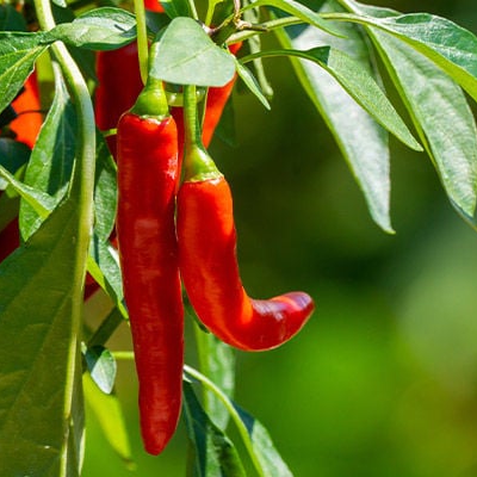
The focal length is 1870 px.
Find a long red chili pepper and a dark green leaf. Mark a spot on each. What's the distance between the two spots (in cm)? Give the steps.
Long red chili pepper: at (153, 258), depth ≈ 49.9 cm
Dark green leaf: at (346, 115), depth ≈ 62.8 cm
Difference in the image plane ≈ 7.8 cm
Depth difference = 62.8 − 49.9 = 12.9 cm
Straight-line distance = √(difference in the image plane² + depth difference²) = √(7.8² + 12.9²) = 15.1 cm
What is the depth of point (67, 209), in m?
0.52
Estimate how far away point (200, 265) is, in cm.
50.0
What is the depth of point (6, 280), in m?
0.51
